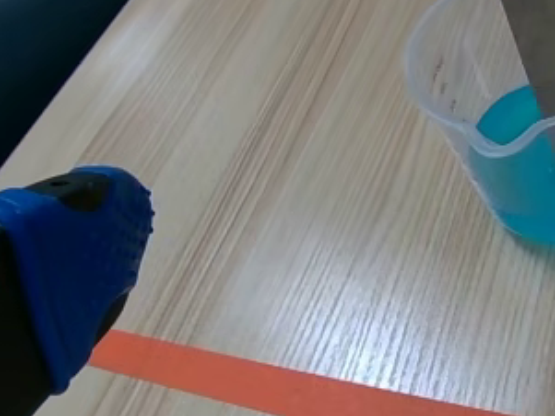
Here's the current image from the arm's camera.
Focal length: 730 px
Comparing the point at (x=153, y=0) with the point at (x=85, y=265), the object at greater depth is the point at (x=153, y=0).
When the point at (x=482, y=45) and the point at (x=531, y=10) are compared by camera distance, the farther is the point at (x=482, y=45).
The distance from the point at (x=120, y=383) to the point at (x=531, y=10) is 253 mm.
